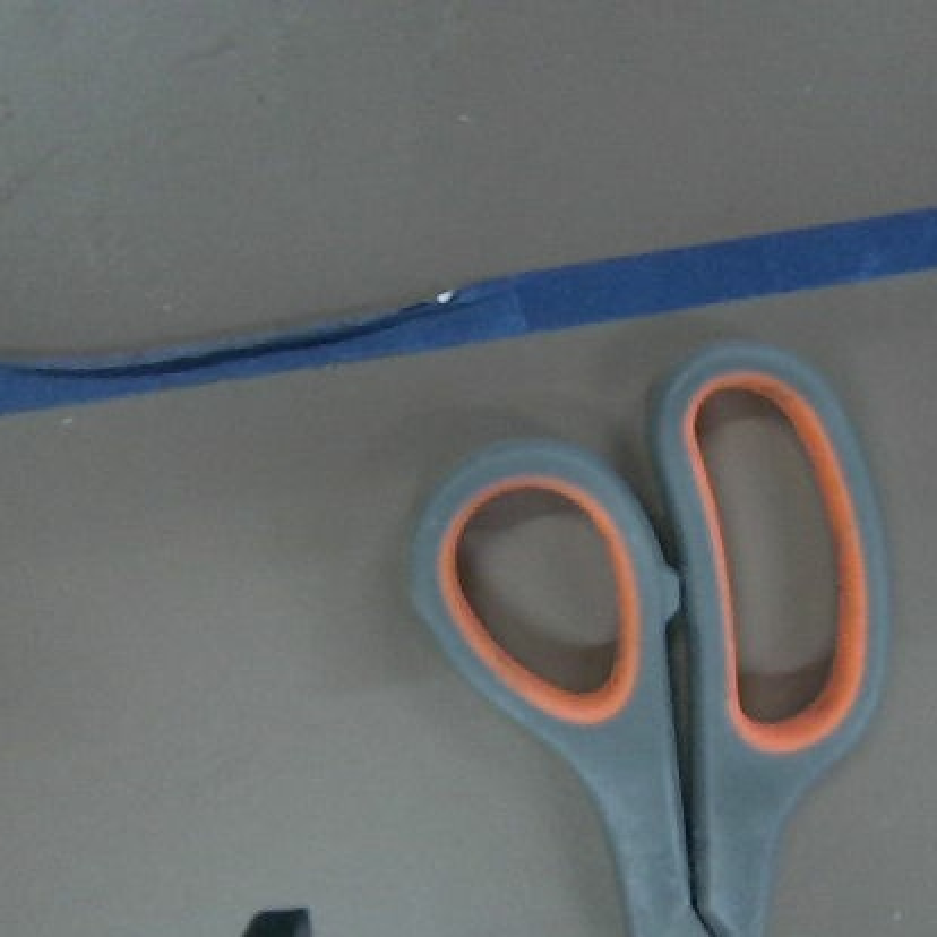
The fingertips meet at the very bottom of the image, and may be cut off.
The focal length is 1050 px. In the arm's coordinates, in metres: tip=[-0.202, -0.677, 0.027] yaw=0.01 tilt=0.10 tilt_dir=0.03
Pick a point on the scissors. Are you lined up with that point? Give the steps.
Scissors: pixel (702, 881)
Going straight down, the gripper lands at: (605, 869)
Offset right in the picture: about 0.016 m
Offset up in the picture: about -0.002 m
Picture right, in the arm's axes = (cos(yaw), sin(yaw)) = (cos(0.01), sin(0.01)) = (1.000, 0.010)
Picture up, in the arm's axes = (-sin(yaw), cos(yaw)) = (-0.010, 1.000)
Move = offset right * picture right + offset up * picture up = 0.016 * (1.000, 0.010) + (-0.002) * (-0.010, 1.000) = (0.016, -0.002) m
New position = tip + move = (-0.202, -0.677) + (0.016, -0.002) = (-0.186, -0.679) m
Length of the move = sqrt(0.016^2 + (-0.002)^2) = 0.016 m
Lined up (within 0.02 m)? 0.016 < 0.02, so yes
